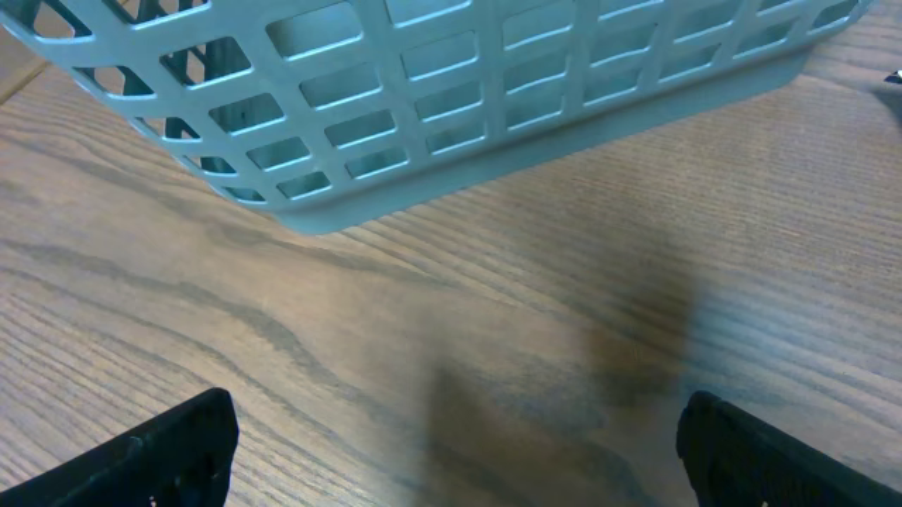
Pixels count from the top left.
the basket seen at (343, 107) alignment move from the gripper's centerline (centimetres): left: 3.9 and up: 4.8
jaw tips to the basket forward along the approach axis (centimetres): 9.7
